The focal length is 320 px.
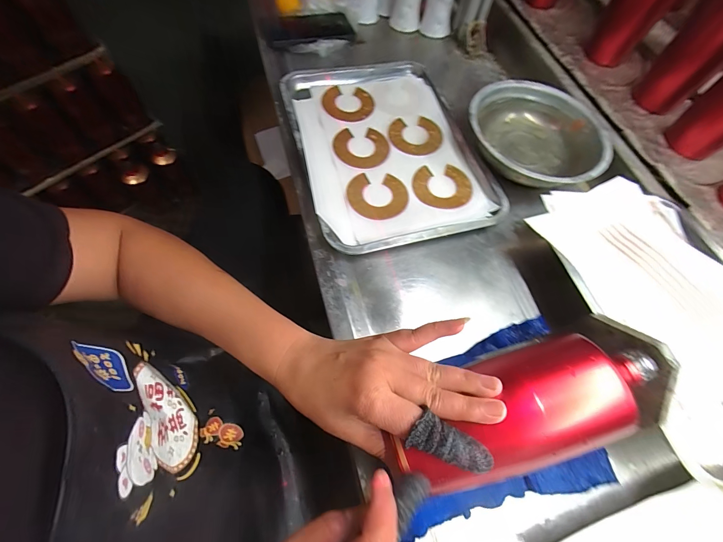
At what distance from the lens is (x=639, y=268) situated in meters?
0.380

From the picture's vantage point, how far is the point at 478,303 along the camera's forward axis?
1.285ft

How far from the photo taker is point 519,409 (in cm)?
23.8

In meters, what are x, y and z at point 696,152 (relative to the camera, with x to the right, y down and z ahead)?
(0.510, -0.180, 0.489)

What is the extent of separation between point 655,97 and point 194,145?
1.276 metres

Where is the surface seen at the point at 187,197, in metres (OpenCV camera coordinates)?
(-0.640, -0.270, 1.183)

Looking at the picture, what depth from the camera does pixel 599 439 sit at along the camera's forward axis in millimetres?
230

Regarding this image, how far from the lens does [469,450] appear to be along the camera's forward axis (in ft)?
0.681

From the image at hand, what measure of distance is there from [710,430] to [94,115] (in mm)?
1430

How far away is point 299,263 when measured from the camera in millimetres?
1457

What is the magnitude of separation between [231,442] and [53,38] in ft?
3.637

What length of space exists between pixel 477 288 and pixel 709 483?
25.0cm

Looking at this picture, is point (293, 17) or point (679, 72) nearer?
point (679, 72)

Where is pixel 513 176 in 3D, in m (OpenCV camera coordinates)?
(0.217, -0.135, 0.460)

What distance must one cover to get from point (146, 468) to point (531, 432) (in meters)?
0.260

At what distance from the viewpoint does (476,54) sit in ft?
2.012

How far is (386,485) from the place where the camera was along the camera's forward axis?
21.0 cm

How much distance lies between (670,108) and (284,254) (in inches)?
49.28

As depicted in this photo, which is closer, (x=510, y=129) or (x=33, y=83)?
(x=510, y=129)

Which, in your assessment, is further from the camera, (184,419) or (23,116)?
(23,116)

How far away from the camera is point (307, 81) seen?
1.726 ft

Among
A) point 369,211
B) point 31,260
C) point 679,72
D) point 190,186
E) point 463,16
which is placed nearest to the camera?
point 31,260

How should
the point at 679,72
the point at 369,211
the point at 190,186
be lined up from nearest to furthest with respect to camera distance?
the point at 369,211 → the point at 679,72 → the point at 190,186
